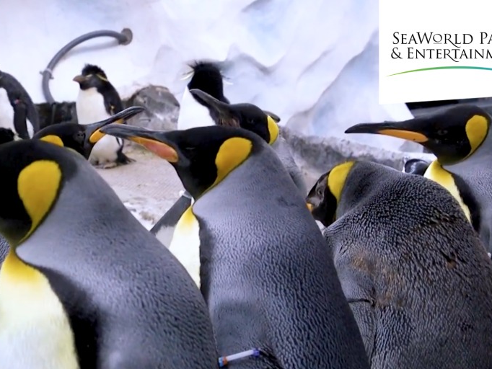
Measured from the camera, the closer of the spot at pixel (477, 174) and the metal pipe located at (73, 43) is the spot at pixel (477, 174).
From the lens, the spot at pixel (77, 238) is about 1.69 metres away.
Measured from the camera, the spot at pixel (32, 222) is 1.69 metres away.
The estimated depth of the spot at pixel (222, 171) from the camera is 1.93 metres.
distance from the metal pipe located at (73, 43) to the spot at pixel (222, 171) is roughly 2.56 metres
